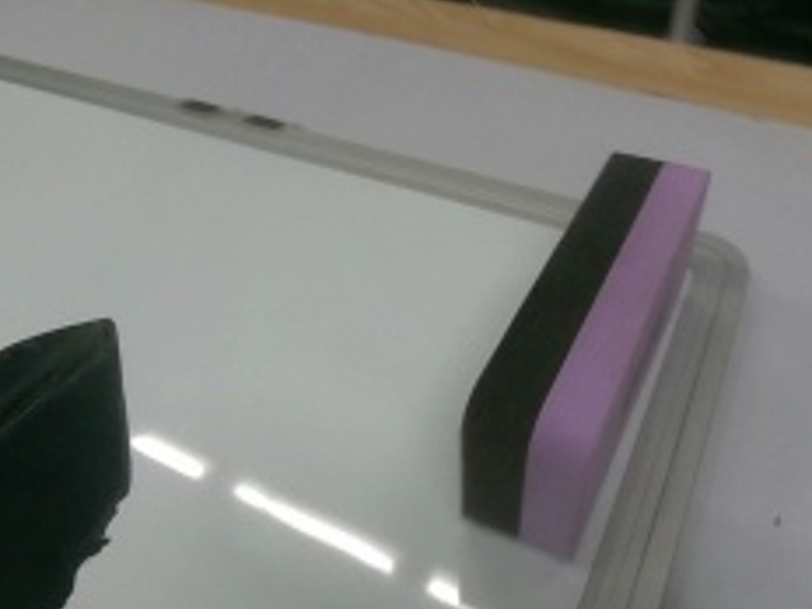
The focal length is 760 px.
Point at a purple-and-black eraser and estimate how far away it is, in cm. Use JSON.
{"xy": [561, 376], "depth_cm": 16.0}
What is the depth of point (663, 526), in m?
0.190
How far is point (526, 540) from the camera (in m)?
0.187
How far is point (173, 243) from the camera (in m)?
0.275
